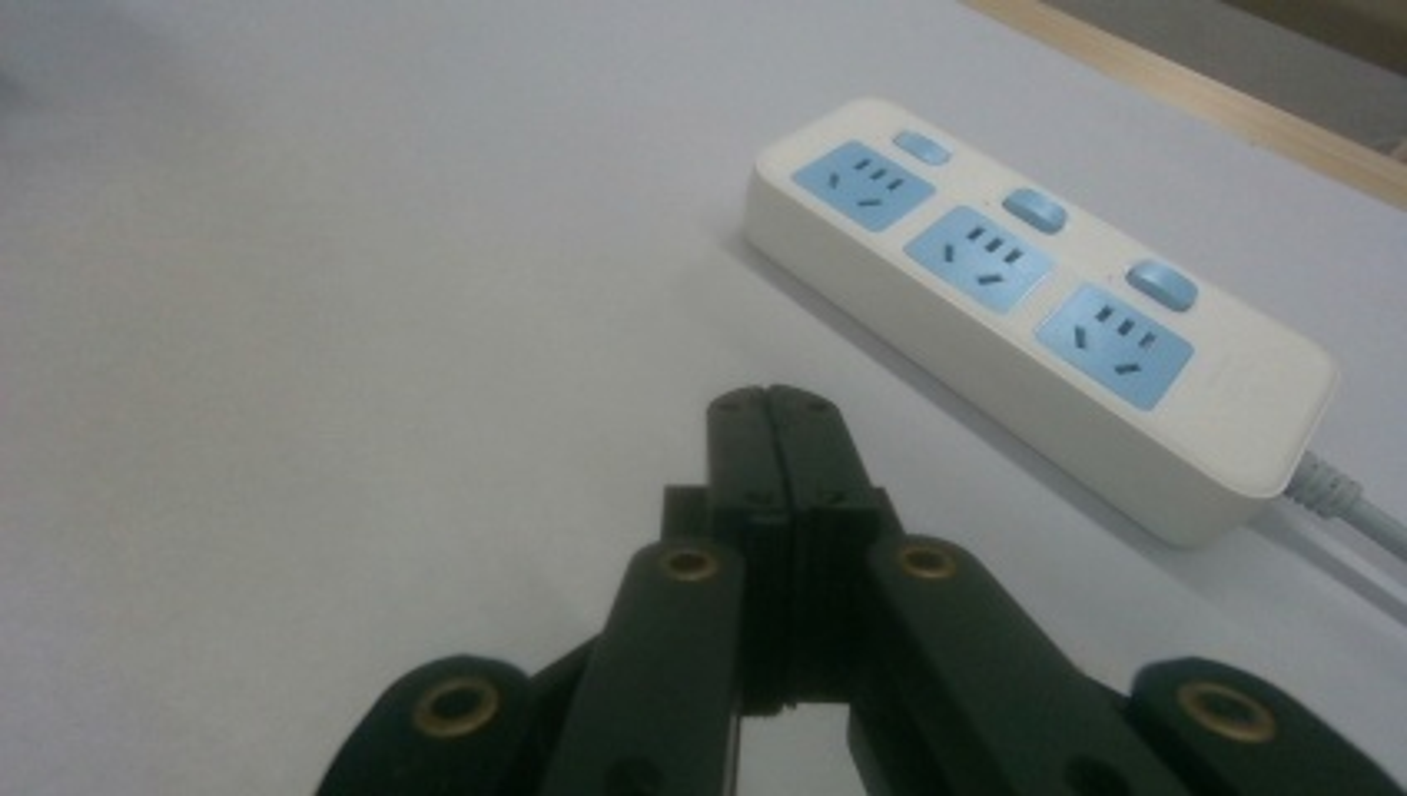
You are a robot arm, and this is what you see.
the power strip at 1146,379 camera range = 18 cm
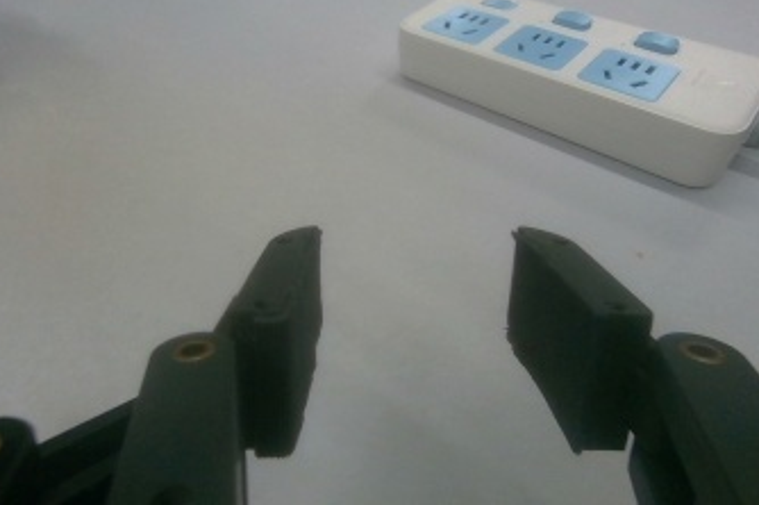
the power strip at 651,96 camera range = 20 cm
